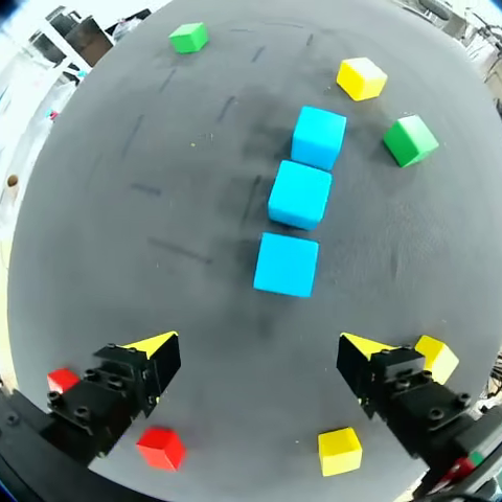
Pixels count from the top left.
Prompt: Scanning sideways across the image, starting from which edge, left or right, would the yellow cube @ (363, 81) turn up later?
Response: left

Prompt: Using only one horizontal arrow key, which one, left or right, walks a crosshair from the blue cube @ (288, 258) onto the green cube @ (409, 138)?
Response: right

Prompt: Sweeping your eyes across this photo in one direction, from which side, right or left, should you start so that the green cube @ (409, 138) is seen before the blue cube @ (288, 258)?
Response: right

